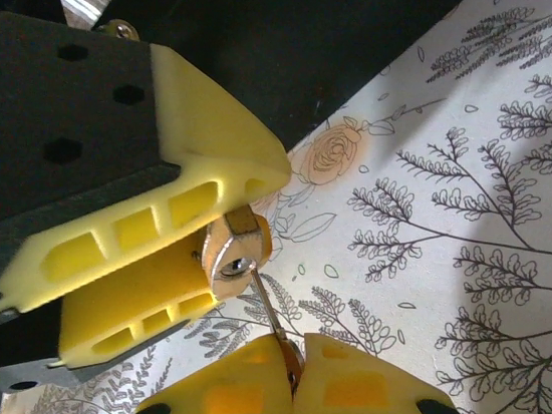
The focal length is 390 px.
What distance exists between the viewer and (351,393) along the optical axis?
0.234 ft

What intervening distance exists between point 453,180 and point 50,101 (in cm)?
9.7

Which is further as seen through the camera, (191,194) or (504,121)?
(504,121)

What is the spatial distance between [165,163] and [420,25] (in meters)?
0.115

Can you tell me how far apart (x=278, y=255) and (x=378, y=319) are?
5.1 centimetres

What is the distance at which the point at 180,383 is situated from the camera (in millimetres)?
71

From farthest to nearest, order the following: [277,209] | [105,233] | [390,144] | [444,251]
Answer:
[277,209] > [390,144] > [444,251] > [105,233]

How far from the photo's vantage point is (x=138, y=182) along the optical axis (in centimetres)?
6.4

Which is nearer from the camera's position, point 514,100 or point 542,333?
point 542,333

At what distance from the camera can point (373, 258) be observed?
116 mm

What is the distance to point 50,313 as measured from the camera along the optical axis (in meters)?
0.096

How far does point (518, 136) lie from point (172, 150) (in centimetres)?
8.7

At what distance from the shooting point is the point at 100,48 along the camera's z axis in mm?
80

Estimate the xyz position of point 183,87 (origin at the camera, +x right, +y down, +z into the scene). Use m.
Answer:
(-0.018, -0.023, 0.077)

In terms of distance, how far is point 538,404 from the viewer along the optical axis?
7.3cm

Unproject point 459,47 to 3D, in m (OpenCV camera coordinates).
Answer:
(0.060, -0.052, 0.127)

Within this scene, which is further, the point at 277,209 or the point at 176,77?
the point at 277,209

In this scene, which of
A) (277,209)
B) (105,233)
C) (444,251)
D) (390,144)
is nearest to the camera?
(105,233)

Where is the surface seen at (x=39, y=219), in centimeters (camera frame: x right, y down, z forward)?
(-3.5, 0.2, 5.8)

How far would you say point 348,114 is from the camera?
15.3 cm

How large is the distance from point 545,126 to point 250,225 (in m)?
0.077

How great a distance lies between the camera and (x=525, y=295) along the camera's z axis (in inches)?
3.26

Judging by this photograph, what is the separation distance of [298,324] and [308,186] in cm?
5.2
